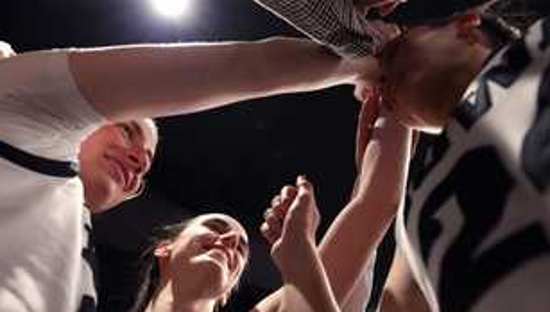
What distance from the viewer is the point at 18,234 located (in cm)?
70

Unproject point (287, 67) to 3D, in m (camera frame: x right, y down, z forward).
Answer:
(0.02, -0.14, 0.90)

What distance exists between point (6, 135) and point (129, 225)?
136 inches

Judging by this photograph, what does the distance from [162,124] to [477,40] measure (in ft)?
9.14

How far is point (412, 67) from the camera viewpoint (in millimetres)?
934

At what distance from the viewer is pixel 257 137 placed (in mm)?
3519

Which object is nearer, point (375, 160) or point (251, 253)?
point (375, 160)

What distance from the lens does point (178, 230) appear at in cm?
225

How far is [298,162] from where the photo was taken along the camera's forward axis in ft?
12.0

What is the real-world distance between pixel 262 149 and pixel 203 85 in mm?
2784

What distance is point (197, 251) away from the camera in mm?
1887

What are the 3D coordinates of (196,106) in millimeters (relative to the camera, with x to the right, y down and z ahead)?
(-121, -76, 877)

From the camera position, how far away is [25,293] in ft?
2.16

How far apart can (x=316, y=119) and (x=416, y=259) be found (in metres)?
2.63

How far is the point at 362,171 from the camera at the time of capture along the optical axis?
1331mm

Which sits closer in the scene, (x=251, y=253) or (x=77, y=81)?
(x=77, y=81)

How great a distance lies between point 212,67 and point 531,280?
55 cm

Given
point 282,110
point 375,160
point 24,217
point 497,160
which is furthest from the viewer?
point 282,110

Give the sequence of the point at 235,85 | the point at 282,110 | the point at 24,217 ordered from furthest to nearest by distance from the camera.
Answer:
the point at 282,110
the point at 235,85
the point at 24,217

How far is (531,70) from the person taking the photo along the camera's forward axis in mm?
581

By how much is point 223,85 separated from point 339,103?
234 cm

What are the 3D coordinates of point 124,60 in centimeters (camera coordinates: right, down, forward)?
(-21, -14, 82)

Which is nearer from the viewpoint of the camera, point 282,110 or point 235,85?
point 235,85
